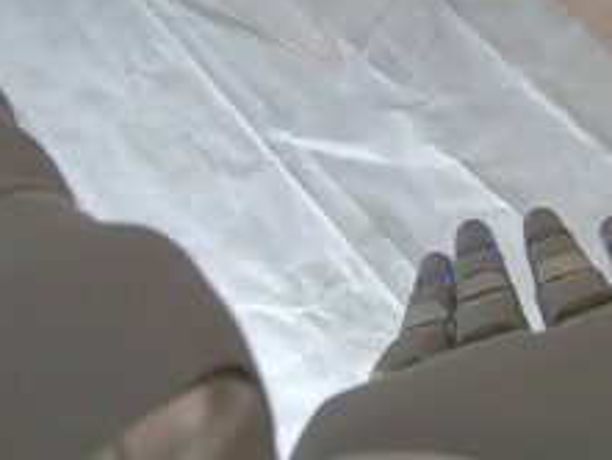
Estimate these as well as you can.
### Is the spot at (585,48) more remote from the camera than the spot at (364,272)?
no

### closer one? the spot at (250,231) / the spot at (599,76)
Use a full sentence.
Depth-wise, of the spot at (250,231) and the spot at (599,76), the nearer is the spot at (599,76).

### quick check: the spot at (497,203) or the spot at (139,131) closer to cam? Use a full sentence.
Between the spot at (497,203) and the spot at (139,131), the one more in the foreground is the spot at (497,203).

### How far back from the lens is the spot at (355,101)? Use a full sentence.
The depth of the spot at (355,101) is 26.6 inches.

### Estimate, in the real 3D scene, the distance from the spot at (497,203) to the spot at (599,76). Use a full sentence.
The vector from the spot at (497,203) to the spot at (599,76) has a length of 5.9 inches.

